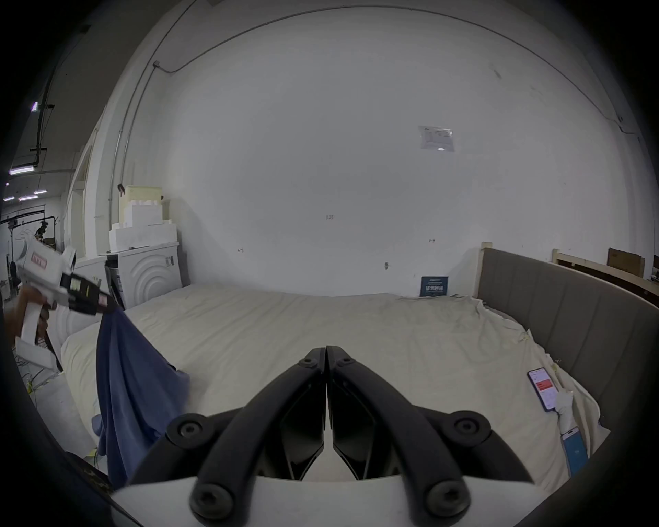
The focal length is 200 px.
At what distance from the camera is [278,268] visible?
124.6cm

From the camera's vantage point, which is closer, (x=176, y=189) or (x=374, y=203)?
(x=374, y=203)

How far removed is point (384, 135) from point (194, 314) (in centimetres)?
142.8

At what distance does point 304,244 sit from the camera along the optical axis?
1.18m

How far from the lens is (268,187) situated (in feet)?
3.81

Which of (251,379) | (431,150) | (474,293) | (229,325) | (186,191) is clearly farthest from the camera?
(186,191)

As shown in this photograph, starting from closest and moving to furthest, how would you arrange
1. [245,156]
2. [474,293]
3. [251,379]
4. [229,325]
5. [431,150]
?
1. [251,379]
2. [229,325]
3. [431,150]
4. [474,293]
5. [245,156]

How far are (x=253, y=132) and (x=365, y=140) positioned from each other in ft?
2.56

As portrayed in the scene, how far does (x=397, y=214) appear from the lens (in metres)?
1.05

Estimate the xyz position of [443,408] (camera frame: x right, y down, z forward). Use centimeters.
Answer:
(26.4, 33.6, 32.0)

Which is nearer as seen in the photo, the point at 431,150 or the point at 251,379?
the point at 251,379

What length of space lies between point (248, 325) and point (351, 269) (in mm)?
663

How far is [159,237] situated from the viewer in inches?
43.87

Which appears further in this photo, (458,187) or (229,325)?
(458,187)

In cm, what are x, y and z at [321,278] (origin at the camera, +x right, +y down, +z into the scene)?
(-5.4, 9.0, 120.0)

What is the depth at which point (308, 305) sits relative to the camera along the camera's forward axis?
3.213 feet

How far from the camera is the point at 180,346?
53.4 centimetres

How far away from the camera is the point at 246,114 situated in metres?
1.08

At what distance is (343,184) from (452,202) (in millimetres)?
659

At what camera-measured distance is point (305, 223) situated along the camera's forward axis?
115.9cm

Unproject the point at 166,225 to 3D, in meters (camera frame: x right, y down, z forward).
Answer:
(-1.302, -0.306, 1.188)

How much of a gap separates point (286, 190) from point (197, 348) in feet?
3.23

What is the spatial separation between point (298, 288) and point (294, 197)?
57.9cm
